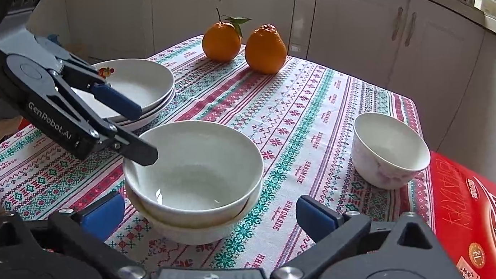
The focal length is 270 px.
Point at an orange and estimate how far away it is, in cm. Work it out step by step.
Pixel: (265, 52)
Edges: (254, 31), (276, 73)
Apparent size = sqrt((276 - 254)^2 + (73 - 31)^2) = 47 px
Actual size ≈ 8.8 cm
Depth = focal length * actual size / apparent size = 270 * 8.8 / 47 = 50.6 cm
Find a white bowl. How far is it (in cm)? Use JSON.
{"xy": [388, 152], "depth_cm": 29.9}
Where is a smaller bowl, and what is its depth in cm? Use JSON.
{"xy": [193, 236], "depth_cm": 17.6}
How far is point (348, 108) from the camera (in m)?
0.414
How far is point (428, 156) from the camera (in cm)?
23.7
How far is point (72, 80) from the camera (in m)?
0.218
